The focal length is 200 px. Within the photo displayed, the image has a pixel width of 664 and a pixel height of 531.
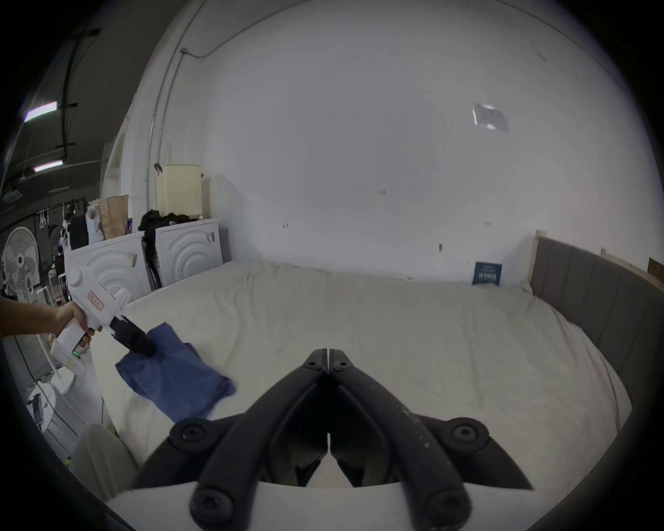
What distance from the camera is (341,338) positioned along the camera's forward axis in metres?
0.53

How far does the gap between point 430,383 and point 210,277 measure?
3.764ft

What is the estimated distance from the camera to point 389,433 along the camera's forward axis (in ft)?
0.14

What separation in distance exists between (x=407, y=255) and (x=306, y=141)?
0.94m

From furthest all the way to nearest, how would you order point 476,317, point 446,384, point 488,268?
point 488,268 > point 476,317 > point 446,384

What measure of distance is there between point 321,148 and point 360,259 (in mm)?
730

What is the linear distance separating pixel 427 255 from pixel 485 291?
1.233ft

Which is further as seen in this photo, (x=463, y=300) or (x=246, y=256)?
(x=246, y=256)

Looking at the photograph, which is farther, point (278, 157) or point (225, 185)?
point (225, 185)

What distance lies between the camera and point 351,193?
1.08 m

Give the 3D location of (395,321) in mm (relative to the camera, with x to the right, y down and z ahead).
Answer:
(206, 181, 604)

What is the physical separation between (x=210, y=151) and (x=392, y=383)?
2134 millimetres

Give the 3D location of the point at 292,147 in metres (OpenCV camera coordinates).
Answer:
(-0.262, -0.789, 1.134)

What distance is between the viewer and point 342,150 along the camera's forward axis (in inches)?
40.56

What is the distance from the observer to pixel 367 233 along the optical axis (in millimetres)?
1107

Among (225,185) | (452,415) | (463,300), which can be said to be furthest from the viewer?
(225,185)

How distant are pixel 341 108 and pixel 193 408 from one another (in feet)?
4.81

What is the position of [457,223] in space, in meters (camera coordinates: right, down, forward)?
(0.671, -0.231, 0.903)

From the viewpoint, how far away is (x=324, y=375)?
3.32 inches

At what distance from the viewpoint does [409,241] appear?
102.7cm

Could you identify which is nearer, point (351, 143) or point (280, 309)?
point (280, 309)

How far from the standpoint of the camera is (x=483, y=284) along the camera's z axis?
2.850 feet

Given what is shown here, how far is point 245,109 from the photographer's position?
46.15 inches
